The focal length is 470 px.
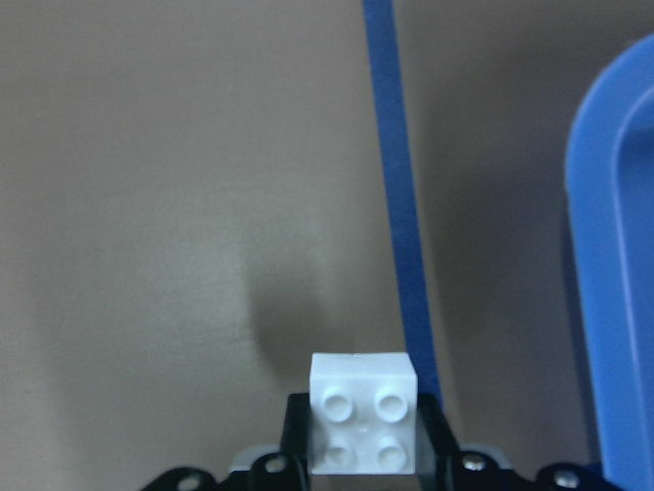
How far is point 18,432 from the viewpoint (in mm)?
184

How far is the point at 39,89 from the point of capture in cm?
16.7

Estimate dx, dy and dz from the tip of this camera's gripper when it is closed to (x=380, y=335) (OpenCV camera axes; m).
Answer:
(0.006, -0.025, 0.015)

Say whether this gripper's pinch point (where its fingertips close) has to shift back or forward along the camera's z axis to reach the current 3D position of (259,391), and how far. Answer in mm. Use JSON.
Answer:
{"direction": "forward", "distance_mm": 19}

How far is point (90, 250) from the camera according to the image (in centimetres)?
17.4

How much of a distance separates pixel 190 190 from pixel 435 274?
0.306ft

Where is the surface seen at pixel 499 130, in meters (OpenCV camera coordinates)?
(0.058, -0.040, 0.163)

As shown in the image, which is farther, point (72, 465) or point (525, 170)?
point (72, 465)

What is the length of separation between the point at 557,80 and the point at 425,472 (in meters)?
0.13

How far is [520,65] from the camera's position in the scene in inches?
6.31

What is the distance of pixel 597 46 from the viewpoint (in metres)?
0.16

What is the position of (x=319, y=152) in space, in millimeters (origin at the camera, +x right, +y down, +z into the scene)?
(-4, -33, 167)

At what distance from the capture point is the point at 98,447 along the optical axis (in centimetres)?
18.4

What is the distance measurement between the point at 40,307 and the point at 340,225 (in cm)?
11.7

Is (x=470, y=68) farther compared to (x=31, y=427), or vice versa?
(x=31, y=427)

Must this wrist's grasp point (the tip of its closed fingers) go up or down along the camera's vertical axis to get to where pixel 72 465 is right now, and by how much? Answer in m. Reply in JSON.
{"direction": "down", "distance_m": 0.028}

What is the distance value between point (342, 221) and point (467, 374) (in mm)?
73

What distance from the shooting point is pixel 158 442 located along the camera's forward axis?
0.18 m

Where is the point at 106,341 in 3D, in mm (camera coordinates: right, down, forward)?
(-84, 35, 178)

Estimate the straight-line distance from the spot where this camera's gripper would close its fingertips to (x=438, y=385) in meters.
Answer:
0.03

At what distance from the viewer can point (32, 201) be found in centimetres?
17.2

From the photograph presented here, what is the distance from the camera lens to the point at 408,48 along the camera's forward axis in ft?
0.53

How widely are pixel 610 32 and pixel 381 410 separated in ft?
0.47

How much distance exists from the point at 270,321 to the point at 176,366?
40 mm
